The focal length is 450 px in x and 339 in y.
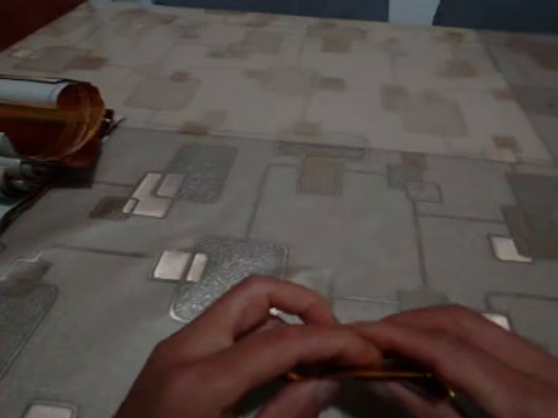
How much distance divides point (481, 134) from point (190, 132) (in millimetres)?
298

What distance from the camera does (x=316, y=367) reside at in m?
0.21

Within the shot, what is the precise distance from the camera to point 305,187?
39.4cm

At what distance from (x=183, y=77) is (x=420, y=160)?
0.30 m

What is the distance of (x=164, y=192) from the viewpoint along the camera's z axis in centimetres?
38.6

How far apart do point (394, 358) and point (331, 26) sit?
62.4 cm

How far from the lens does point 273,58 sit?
0.55 metres

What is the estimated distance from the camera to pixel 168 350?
213mm

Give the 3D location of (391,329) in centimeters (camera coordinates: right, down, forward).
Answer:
(4.8, 6.3, 21.6)

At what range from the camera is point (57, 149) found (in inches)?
15.60

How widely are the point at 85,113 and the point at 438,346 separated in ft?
1.17

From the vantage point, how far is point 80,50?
1.827ft

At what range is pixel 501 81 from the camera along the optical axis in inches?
20.77

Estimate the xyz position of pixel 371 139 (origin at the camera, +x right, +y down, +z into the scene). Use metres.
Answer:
(0.092, -0.092, 0.442)

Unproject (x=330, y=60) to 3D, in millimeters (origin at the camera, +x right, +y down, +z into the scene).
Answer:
(68, -260, 554)

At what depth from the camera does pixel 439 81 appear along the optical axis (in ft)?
1.73
